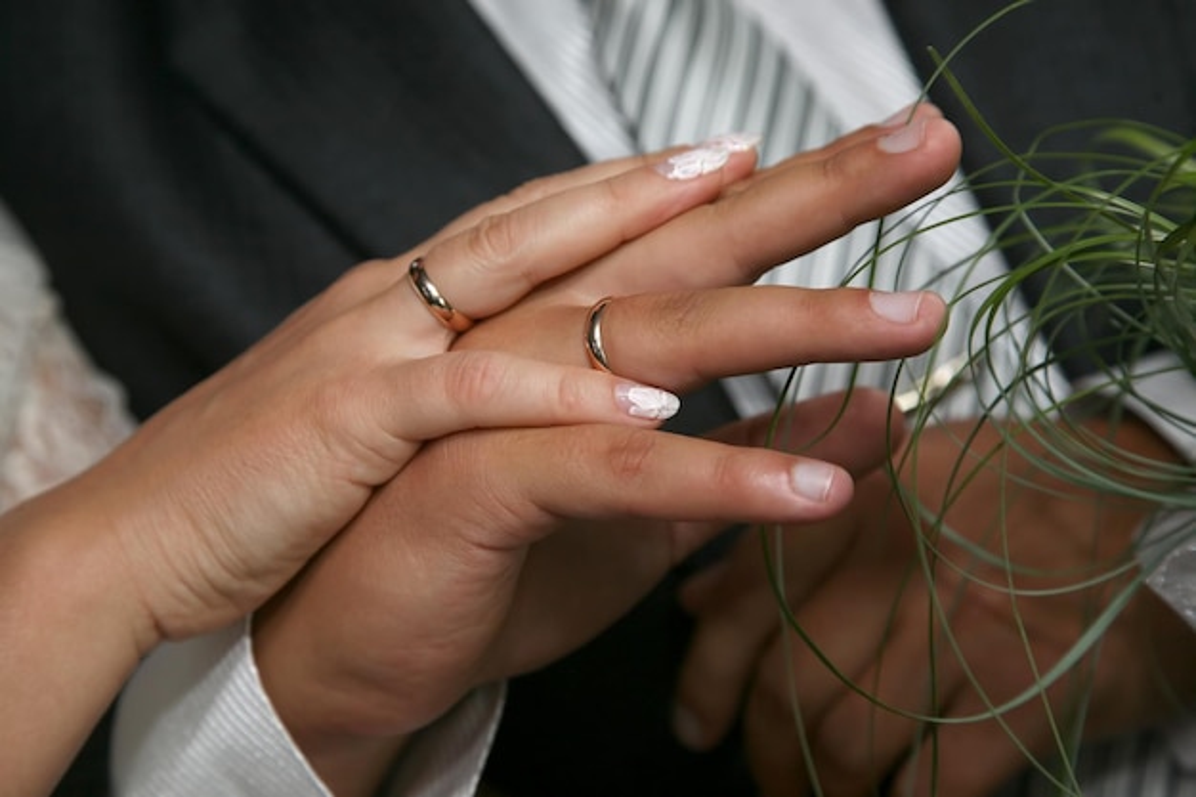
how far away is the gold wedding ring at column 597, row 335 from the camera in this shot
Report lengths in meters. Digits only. 0.450
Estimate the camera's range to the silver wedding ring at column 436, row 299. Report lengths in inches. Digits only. 18.8
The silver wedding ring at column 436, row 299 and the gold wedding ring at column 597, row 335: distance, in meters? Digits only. 0.049
